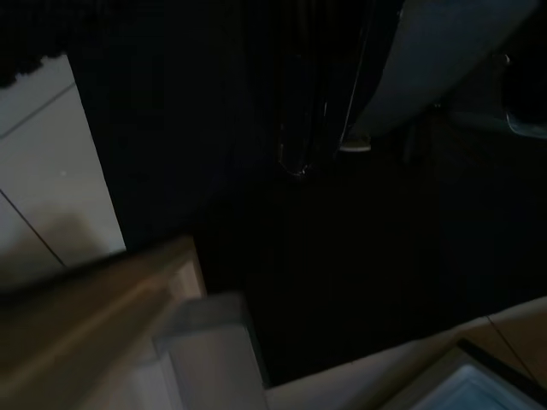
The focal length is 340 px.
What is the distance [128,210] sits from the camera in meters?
0.596

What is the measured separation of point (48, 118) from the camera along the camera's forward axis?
58.8 cm

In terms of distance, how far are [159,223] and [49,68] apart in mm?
334

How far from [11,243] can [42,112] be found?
9.29 inches

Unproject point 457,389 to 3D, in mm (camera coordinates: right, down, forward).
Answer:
(311, 301, 565)

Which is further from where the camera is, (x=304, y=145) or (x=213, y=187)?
(x=213, y=187)

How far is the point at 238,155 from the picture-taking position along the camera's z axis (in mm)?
612

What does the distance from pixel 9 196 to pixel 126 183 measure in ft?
0.663

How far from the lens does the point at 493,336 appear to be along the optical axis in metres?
0.653

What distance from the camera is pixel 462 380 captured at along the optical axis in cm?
56.8

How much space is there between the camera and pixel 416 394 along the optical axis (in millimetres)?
594

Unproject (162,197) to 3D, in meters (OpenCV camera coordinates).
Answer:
(-0.199, -0.025, 0.600)

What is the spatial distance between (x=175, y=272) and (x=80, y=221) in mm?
260

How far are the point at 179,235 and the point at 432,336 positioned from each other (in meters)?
0.517

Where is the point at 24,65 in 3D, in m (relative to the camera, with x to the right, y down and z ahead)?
(-0.435, -0.255, 0.577)

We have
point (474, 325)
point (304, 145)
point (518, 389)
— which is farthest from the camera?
point (474, 325)

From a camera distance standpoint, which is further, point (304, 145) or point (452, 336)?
point (452, 336)

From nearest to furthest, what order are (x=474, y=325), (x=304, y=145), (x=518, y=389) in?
(x=304, y=145) → (x=518, y=389) → (x=474, y=325)

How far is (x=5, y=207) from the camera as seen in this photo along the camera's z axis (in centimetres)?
58.2

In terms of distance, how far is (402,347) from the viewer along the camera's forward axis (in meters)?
0.643

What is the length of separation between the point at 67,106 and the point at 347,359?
0.690m

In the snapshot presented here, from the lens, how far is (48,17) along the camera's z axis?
0.549 meters
